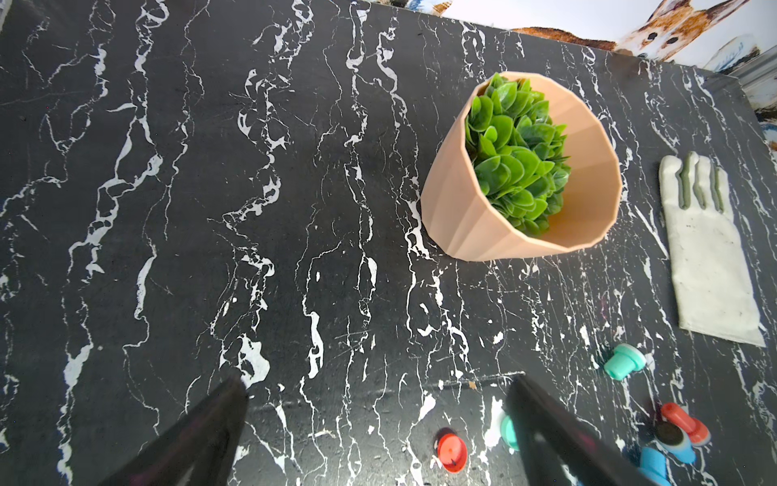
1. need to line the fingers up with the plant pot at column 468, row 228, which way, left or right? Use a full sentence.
The plant pot at column 468, row 228 is positioned to the gripper's right.
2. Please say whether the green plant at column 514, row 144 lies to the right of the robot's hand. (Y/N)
Y.
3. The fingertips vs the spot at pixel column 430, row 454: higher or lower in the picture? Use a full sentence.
In the picture, the fingertips appear higher than the spot at pixel column 430, row 454.
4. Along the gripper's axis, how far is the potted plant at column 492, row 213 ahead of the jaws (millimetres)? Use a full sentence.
The approach depth from the fingertips to the potted plant at column 492, row 213 is about 97 millimetres.
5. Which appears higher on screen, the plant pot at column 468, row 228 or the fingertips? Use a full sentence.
The plant pot at column 468, row 228 is higher in the photo.
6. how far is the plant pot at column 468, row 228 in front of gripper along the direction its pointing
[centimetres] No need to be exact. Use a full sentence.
To be level with the plant pot at column 468, row 228, the gripper must still advance 13 centimetres.
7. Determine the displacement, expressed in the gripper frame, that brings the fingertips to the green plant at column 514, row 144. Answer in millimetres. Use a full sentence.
Using the gripper's own axes, the move from the fingertips to the green plant at column 514, row 144 is 91 millimetres right, 57 millimetres up and 130 millimetres forward.
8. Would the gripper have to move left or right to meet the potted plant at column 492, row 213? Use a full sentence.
Relative to the end effector, the potted plant at column 492, row 213 falls on the right.
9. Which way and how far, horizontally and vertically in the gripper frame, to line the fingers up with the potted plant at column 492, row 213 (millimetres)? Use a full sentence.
In the end effector's frame, pointing the fingers straight at the potted plant at column 492, row 213 calls for a shift of 71 millimetres right and 23 millimetres up.
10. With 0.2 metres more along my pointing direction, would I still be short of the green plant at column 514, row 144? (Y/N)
N.
